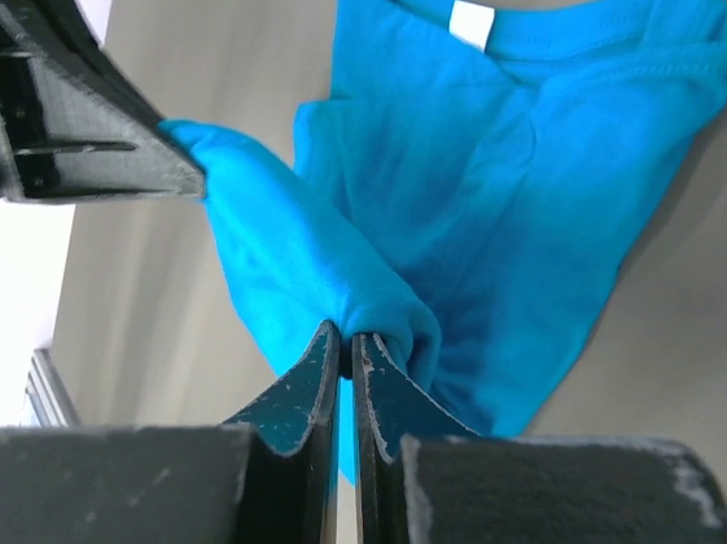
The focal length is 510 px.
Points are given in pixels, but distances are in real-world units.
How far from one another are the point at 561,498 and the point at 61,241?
2.693 ft

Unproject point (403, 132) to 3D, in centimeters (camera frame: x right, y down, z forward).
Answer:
(2.2, -7.5, 27.1)

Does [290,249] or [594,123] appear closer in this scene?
[290,249]

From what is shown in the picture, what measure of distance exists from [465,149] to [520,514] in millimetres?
230

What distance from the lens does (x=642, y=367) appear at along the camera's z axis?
0.200 metres

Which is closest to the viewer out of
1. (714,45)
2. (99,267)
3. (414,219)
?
(714,45)

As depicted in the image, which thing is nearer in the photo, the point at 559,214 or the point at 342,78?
the point at 559,214

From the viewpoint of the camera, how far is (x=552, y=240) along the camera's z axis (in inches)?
8.51

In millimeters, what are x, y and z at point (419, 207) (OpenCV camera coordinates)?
(30, -34, 270)

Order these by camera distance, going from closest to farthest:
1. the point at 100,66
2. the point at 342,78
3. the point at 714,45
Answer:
1. the point at 714,45
2. the point at 100,66
3. the point at 342,78

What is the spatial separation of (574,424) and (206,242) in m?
0.320

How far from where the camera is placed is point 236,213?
0.200m

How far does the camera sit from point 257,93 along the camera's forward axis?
1.245 ft

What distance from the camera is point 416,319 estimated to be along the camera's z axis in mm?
142

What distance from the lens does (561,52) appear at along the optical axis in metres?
0.215

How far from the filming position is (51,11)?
0.209 m

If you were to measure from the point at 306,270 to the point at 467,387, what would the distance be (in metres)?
0.122

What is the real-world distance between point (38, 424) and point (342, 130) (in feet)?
2.387

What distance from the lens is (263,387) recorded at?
372 mm

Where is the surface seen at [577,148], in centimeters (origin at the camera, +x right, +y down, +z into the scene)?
(8.7, -5.1, 20.6)

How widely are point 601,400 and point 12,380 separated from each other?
885mm

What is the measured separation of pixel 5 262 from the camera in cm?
69.9

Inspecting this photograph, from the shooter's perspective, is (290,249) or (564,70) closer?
(290,249)
